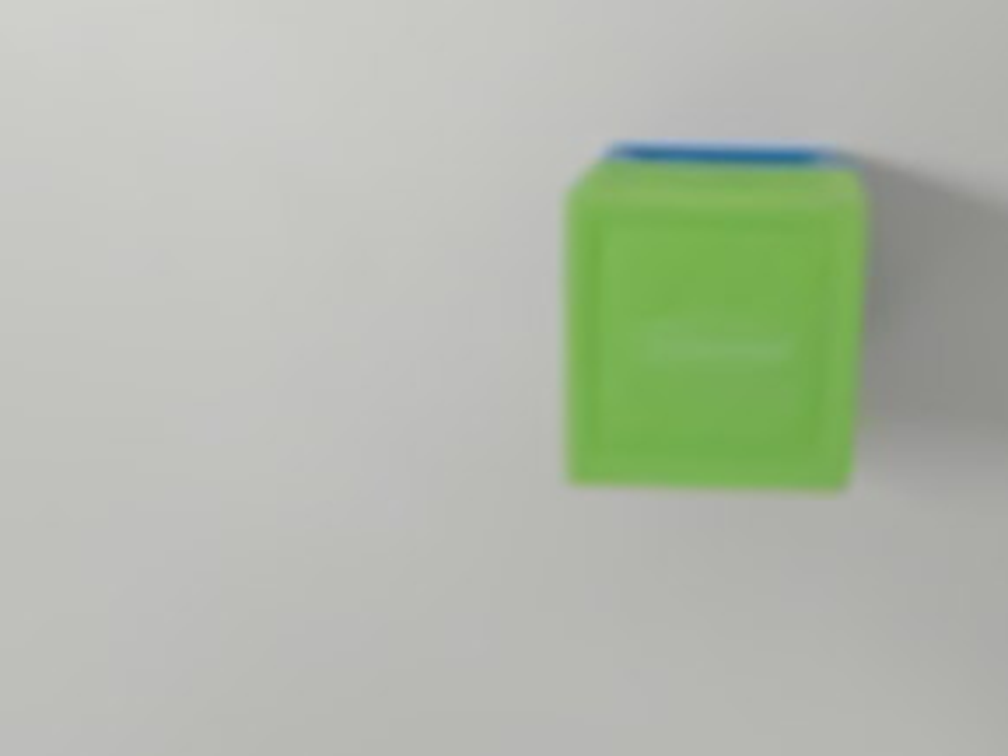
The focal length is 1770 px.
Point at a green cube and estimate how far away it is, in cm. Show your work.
Position in the image: (712, 257)
Endpoints: (568, 313), (859, 321)
Span in pixels = √((859 - 568)² + (321 - 313)²) = 291 px
Actual span ≈ 5.3 cm
Distance = focal length · actual span / span in pixels = 1770 · 5.3 / 291 = 32.2 cm
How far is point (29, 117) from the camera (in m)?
0.415
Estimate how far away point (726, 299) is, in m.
0.320
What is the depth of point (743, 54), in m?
0.411
